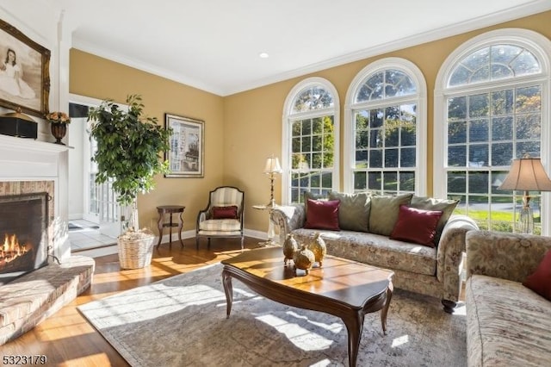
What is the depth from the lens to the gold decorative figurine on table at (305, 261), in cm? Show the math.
Opposite edges: (305, 245), (305, 274)
Actual size parallel to the image plane ≈ 21.7 cm
Size in pixels = 274 − 245 = 29 px
Focal length ≈ 280 px
Distance from the camera = focal length × actual size / size in pixels = 280 × 21.7 / 29 = 209.5 cm
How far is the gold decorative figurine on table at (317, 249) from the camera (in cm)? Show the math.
Opposite edges: (316, 232), (321, 267)
Actual size parallel to the image plane ≈ 27.2 cm
Size in pixels = √((321 − 316)² + (267 − 232)²) = 35 px
Distance from the camera = focal length × actual size / size in pixels = 280 × 27.2 / 35 = 217.6 cm
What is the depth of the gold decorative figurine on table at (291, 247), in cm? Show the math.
Opposite edges: (287, 233), (287, 264)
Actual size parallel to the image plane ≈ 24.0 cm
Size in pixels = 264 − 233 = 31 px
Distance from the camera = focal length × actual size / size in pixels = 280 × 24.0 / 31 = 216.8 cm
